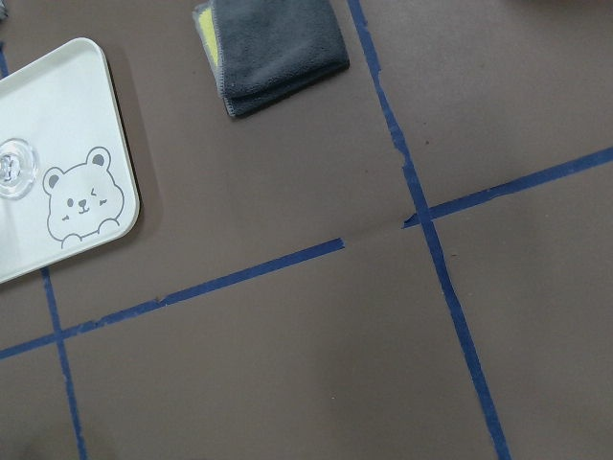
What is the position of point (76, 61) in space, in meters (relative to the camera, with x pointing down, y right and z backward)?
(-0.183, -0.255, -0.486)

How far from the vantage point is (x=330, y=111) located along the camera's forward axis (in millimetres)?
397

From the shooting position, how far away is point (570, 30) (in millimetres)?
343

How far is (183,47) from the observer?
44.8 centimetres

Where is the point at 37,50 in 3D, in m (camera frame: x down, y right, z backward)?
(-0.205, -0.310, -0.507)

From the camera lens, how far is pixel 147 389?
17.15 inches

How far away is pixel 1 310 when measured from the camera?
49.8 cm

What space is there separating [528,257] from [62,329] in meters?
0.46

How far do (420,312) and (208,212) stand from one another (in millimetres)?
216

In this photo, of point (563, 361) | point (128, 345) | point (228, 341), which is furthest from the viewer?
point (128, 345)

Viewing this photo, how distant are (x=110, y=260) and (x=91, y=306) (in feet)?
0.17

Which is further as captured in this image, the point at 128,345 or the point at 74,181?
the point at 74,181

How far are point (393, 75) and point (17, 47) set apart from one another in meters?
0.44

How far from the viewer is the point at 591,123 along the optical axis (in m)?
0.33

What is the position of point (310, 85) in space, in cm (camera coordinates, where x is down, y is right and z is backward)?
(-13.0, 0.3, -40.4)

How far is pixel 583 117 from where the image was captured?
0.34 metres

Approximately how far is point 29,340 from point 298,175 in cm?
35.2

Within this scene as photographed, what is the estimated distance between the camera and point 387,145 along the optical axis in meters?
0.38

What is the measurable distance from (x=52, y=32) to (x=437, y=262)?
1.607ft

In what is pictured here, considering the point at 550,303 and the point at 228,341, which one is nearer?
the point at 550,303

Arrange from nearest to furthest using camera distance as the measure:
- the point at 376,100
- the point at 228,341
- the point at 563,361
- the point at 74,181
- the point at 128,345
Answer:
the point at 563,361 → the point at 376,100 → the point at 228,341 → the point at 128,345 → the point at 74,181

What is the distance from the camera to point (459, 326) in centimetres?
35.4

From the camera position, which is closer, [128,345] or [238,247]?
[238,247]
